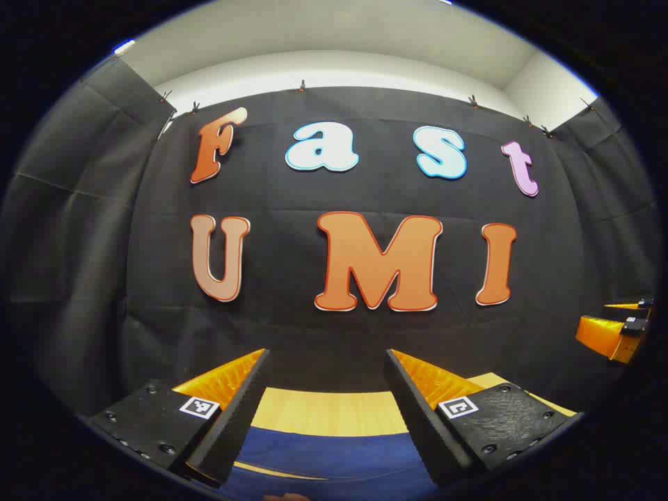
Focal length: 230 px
(1) depth from camera for the spot at (138, 236)
a. 32.4 cm
b. 64.7 cm
Solution: b.
(2) So how far is the spot at (406, 168) from the light wooden table at (328, 412)?
a. 51.9 cm
b. 14.5 cm
c. 98.4 cm
d. 27.4 cm
Solution: c.
(3) Identify the one closer to the camera: the spot at (202, 358) or the light wooden table at (328, 412).
a. the spot at (202, 358)
b. the light wooden table at (328, 412)
Solution: b.
(4) Tell me the distance from the viewpoint to the spot at (153, 224).
a. 48.2 cm
b. 23.4 cm
c. 33.6 cm
d. 69.1 cm
Solution: d.
(5) Distance of the spot at (147, 302) from the lens?
a. 62.8 cm
b. 44.6 cm
c. 31.7 cm
d. 88.4 cm
Solution: a.
(6) Find the real distance, not the image one, between the spot at (458, 189) and the spot at (216, 268).
a. 63.9 cm
b. 93.6 cm
Solution: b.
